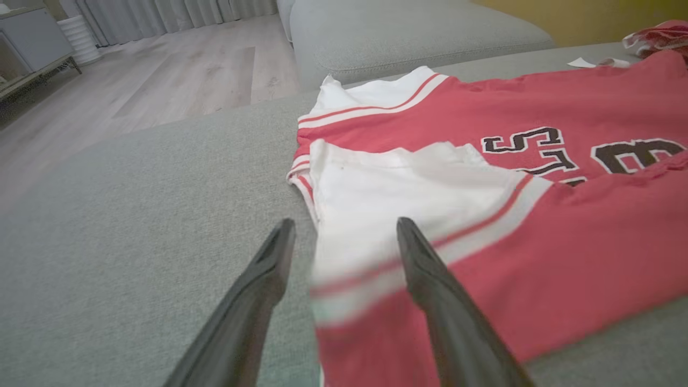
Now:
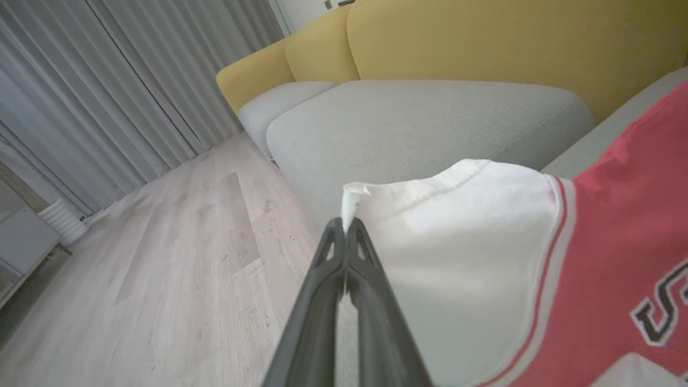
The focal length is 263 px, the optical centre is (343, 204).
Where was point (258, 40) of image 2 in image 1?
out of view
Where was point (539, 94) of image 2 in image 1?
[521, 27]
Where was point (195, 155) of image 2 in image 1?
[222, 21]
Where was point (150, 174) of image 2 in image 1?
[172, 25]
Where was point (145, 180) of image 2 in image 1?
[166, 30]
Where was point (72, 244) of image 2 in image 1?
[83, 65]
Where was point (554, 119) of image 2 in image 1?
[517, 46]
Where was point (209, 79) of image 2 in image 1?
out of view
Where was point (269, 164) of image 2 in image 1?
[289, 50]
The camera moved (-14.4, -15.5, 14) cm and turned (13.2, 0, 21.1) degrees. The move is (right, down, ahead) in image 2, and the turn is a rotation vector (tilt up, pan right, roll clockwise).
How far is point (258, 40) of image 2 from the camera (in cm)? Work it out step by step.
In image 1: out of view, so can't triangulate
Depth by eye ≈ 288.8 cm
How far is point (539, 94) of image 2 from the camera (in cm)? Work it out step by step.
In image 1: (521, 27)
Lens distortion: too large to triangulate
Depth by eye ≈ 51.7 cm
